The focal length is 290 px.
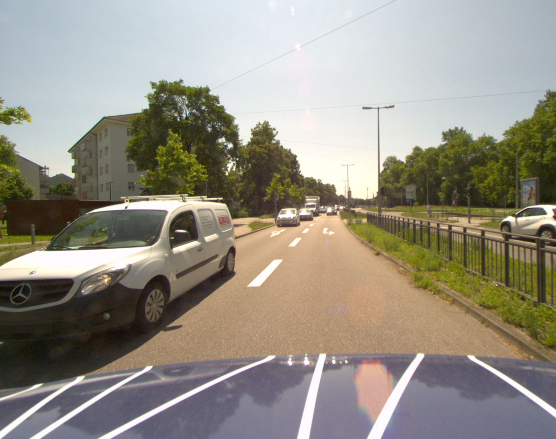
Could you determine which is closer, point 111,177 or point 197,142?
point 197,142

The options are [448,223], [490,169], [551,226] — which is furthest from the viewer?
[490,169]

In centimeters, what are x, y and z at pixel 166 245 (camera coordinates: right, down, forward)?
(-161, 39, 468)

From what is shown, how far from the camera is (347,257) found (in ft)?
30.0

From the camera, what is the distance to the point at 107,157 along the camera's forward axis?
1831 inches

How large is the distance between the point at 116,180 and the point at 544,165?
3078 inches

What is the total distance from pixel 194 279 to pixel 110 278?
5.68 feet

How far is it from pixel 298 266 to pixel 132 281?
16.6 feet

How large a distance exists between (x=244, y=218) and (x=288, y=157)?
99.7ft

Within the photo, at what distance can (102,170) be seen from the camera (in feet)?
165

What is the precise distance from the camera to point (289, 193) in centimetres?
4941

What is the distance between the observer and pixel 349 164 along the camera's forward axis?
49164mm

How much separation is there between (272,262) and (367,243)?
3998mm

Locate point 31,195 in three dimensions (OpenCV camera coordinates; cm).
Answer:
(-2477, -259, 3421)

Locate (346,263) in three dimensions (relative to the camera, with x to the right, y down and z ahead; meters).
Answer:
(2.02, 1.27, 8.16)

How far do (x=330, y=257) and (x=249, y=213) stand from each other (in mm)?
33585

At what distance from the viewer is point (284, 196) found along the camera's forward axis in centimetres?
4933

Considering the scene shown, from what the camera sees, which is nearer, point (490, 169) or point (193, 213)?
point (193, 213)

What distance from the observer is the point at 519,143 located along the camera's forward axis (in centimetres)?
5518

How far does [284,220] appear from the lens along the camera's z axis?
2331 centimetres

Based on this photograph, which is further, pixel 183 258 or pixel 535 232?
pixel 535 232

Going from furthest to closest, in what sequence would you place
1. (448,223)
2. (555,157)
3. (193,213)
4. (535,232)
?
(555,157)
(448,223)
(535,232)
(193,213)

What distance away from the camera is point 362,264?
8018 mm
